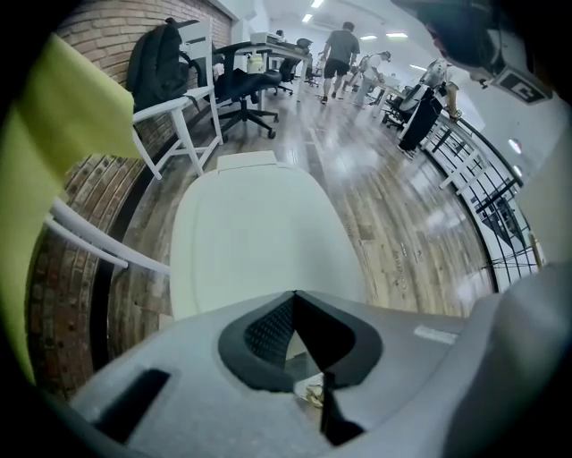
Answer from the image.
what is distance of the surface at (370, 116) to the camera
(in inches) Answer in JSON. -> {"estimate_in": 79.8}
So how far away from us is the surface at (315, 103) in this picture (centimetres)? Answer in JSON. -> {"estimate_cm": 178.3}
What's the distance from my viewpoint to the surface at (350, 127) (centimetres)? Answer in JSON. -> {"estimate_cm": 138.3}
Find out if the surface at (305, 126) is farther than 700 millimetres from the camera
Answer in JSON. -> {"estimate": true}
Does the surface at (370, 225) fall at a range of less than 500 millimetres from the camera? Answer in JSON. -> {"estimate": false}
